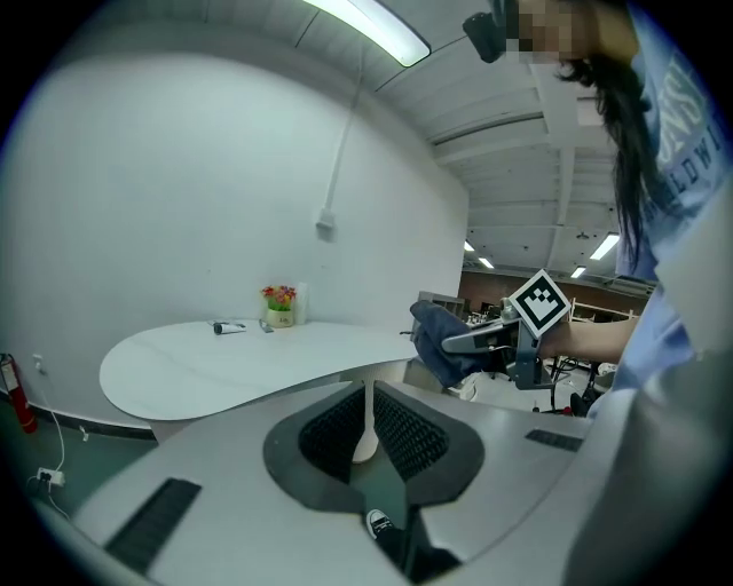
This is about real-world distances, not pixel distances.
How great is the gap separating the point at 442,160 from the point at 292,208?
1565 mm

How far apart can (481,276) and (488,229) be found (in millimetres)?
2128

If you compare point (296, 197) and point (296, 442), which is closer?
point (296, 442)

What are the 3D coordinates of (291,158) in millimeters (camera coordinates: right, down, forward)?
(-407, -726, 722)

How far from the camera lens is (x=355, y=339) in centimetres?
81.1

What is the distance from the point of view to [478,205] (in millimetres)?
2225

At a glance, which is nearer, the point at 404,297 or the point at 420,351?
the point at 420,351

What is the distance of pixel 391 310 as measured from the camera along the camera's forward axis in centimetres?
137.0

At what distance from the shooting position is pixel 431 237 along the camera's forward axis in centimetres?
155.1

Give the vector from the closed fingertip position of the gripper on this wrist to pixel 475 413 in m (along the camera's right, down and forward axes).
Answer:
(0.042, 0.002, -0.046)

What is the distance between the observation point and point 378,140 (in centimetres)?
101.1

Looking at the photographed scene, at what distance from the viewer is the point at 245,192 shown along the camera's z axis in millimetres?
639

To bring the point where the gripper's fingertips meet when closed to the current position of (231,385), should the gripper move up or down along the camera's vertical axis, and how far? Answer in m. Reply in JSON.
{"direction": "down", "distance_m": 0.156}

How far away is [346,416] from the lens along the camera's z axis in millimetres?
85

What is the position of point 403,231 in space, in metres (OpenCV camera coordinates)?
(0.275, -0.514, 1.311)

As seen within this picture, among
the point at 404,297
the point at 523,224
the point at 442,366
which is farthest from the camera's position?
the point at 523,224

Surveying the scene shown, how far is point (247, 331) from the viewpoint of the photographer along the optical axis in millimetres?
626

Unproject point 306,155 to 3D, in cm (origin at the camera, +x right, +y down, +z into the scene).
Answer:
(-34.3, -77.7, 76.3)

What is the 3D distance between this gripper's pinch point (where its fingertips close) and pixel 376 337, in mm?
801

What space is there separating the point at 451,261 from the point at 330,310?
1550 millimetres

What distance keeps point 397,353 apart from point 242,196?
1.02 m

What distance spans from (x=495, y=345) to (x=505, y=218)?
10.560 ft

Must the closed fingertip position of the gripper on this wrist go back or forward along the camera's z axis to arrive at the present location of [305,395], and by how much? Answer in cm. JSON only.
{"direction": "back", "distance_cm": 2.4}

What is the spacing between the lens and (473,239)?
11.372ft

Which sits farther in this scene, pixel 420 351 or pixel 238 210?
pixel 238 210

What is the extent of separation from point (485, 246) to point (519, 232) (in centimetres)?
110.9

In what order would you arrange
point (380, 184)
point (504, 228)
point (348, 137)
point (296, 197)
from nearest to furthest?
1. point (296, 197)
2. point (348, 137)
3. point (380, 184)
4. point (504, 228)
